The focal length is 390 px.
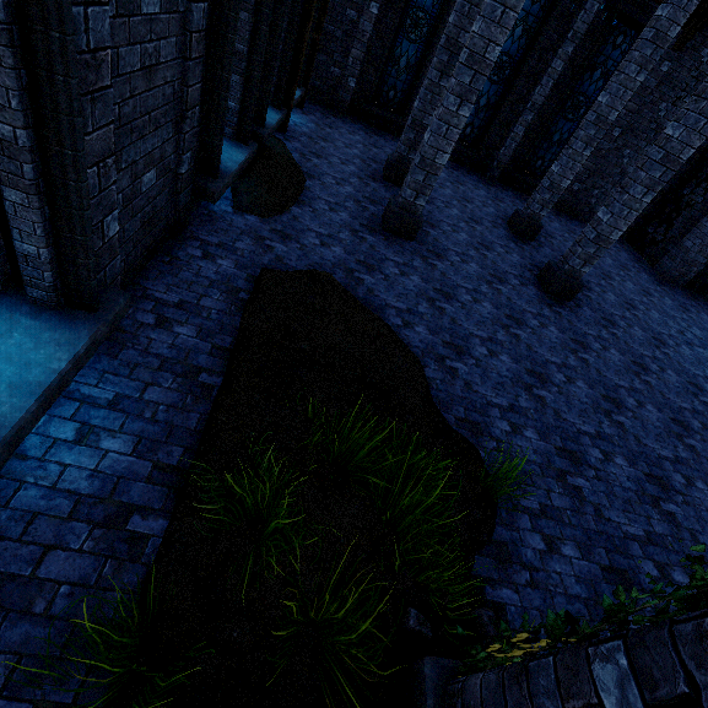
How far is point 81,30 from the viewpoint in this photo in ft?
8.10

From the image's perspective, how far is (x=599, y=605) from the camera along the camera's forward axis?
12.3 feet

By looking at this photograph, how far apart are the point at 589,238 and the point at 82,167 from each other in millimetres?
8782

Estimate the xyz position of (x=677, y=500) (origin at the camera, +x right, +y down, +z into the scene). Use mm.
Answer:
(4453, 2008, 5343)

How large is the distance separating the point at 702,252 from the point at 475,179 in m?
7.75

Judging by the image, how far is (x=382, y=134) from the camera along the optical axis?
544 inches

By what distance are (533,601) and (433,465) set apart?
146 centimetres

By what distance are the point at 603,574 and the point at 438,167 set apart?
668cm

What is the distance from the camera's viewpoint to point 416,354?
5.55m

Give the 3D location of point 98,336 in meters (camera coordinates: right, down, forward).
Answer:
(-2.10, -0.14, 3.24)

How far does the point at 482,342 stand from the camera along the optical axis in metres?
6.41

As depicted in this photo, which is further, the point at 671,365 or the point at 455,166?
the point at 455,166

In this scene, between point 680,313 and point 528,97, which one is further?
point 528,97

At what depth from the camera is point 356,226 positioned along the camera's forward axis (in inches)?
307

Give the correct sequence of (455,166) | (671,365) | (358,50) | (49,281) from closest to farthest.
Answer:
(49,281) → (671,365) → (358,50) → (455,166)

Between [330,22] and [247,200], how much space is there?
9.28 m

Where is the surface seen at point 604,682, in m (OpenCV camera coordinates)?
(0.97, 1.28, 1.50)

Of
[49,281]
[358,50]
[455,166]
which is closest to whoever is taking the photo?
[49,281]

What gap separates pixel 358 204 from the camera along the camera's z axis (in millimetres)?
8626

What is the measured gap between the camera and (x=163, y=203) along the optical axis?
4781mm

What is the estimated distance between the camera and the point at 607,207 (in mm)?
7919

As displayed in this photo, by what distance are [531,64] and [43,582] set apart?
16679 millimetres

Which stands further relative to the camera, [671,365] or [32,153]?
[671,365]
